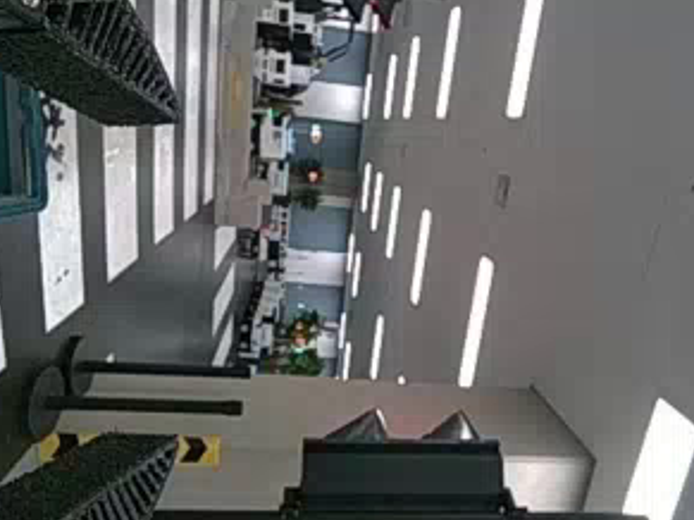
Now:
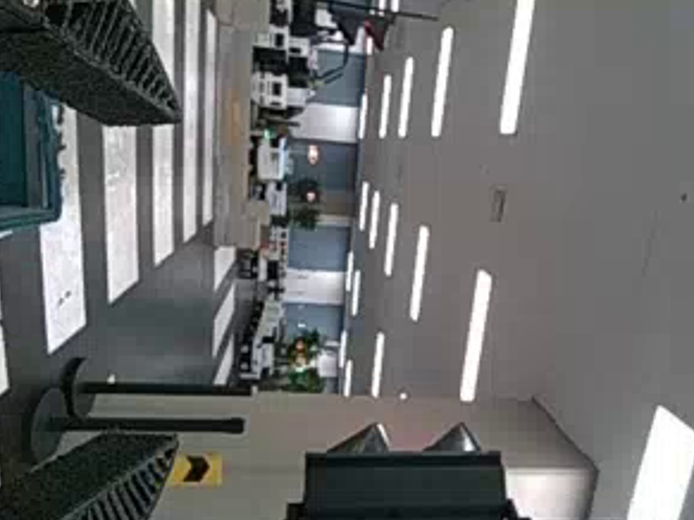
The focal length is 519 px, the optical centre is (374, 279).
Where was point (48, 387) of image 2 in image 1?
[46, 366]
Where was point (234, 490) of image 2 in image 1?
[232, 471]
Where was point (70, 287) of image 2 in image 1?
[68, 265]
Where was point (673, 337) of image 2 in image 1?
[677, 330]
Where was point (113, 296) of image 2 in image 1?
[112, 275]
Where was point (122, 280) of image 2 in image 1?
[121, 259]
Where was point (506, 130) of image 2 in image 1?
[513, 113]
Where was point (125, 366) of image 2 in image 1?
[124, 344]
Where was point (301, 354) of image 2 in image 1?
[300, 334]
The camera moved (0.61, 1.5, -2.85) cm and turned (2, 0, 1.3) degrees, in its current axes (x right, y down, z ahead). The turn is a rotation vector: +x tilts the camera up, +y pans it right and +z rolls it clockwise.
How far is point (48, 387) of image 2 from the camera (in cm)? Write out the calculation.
In image 1: (46, 366)
Lens distortion: small
Corrected for the turn = (46, 366) rotated by (-2, 0, -1.3) degrees = (46, 392)
Shift in y = 392 - 387 = 5 px, too small to triangulate
Depth by eye ≈ 235.0 cm
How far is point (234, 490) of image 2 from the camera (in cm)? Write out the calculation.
In image 1: (232, 471)
Lens distortion: small
Corrected for the turn = (232, 471) rotated by (-2, 0, -1.3) degrees = (235, 495)
Shift in y = 495 - 490 = 5 px, too small to triangulate
Depth by eye ≈ 247.3 cm
